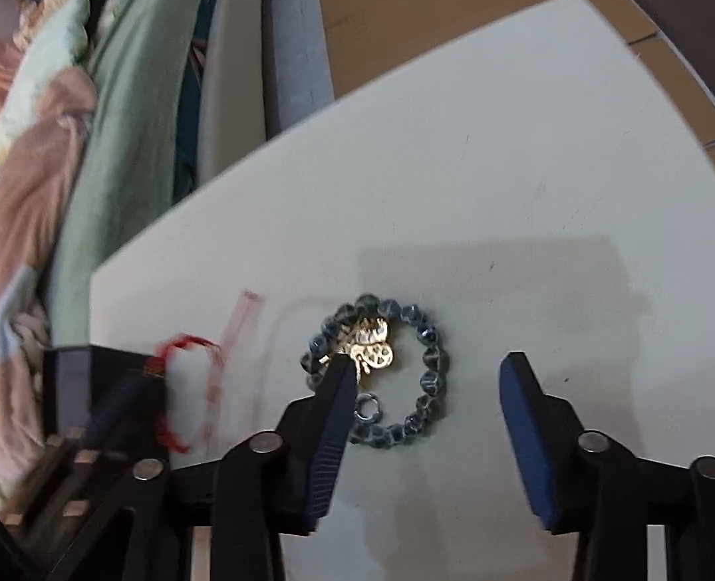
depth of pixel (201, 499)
I'd estimate 0.073 meters.
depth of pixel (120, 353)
I'd estimate 0.219 meters.
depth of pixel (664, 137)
I'd estimate 0.126 meters.
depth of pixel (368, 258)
I'd estimate 0.189 meters.
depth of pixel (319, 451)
I'd estimate 0.086 meters.
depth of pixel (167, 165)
I'd estimate 0.490 meters.
